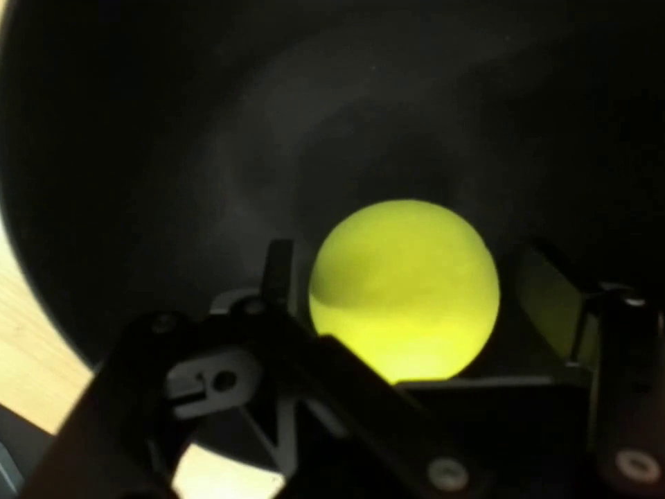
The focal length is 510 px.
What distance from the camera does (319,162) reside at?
0.180m

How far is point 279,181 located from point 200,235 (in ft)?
0.110

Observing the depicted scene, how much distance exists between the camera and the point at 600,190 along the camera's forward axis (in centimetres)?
15.6

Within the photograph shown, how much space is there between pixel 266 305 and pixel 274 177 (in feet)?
0.252

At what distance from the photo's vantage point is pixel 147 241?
164 millimetres

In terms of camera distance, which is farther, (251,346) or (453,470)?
(251,346)

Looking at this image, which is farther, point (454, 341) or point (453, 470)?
point (454, 341)

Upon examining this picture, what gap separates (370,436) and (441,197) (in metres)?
0.125

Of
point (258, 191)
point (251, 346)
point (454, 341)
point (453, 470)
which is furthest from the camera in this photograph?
point (258, 191)

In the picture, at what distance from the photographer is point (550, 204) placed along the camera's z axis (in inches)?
6.64

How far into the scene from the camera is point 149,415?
0.283ft

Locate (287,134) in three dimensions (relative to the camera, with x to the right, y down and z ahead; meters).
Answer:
(-0.016, -0.040, 0.176)

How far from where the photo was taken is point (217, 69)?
159 millimetres

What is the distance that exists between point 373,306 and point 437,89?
7.7cm

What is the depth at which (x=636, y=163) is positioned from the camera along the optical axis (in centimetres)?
14.7

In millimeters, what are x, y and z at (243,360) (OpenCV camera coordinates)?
(-18, 23, 103)

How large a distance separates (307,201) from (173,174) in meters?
0.048

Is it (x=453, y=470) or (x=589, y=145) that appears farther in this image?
(x=589, y=145)

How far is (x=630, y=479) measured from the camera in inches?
2.59

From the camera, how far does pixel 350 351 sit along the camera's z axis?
92mm

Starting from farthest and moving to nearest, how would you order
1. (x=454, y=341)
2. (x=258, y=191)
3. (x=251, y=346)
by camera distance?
(x=258, y=191), (x=454, y=341), (x=251, y=346)

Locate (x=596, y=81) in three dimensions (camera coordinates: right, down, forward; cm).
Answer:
(7.5, -4.8, 14.5)

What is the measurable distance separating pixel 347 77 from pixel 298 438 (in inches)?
4.70
